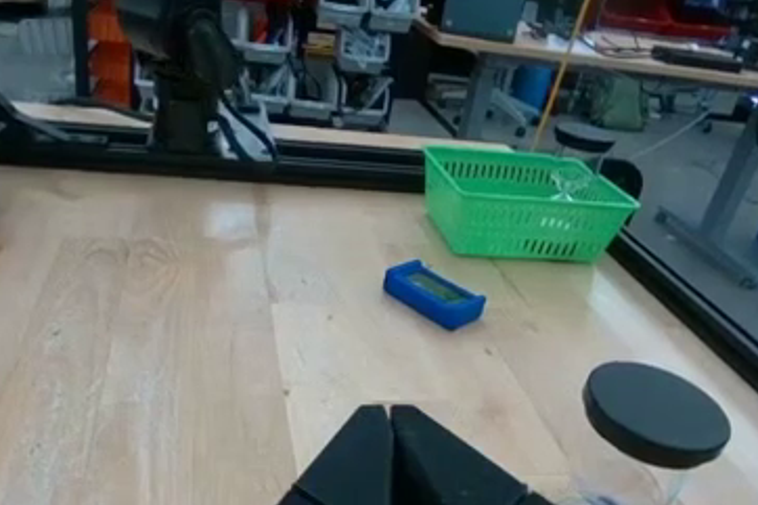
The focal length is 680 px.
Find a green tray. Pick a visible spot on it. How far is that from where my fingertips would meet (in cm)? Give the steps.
Where the fingertips would meet: pixel (386, 431), depth ≈ 10.9 cm
Green tray: pixel (518, 204), depth ≈ 51.3 cm
Forward = object depth − fingertip depth = 51.3 − 10.9 = 40.4 cm
Right of the fingertips ≈ 13.8 cm
Down from the fingertips ≈ -10.3 cm
Straight-line distance = √(forward² + right² + down²) = √(40.4² + 13.8² + (-10.3)²) = 43.9 cm
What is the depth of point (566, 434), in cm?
36.5
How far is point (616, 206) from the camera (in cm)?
52.4
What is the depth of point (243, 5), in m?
2.031
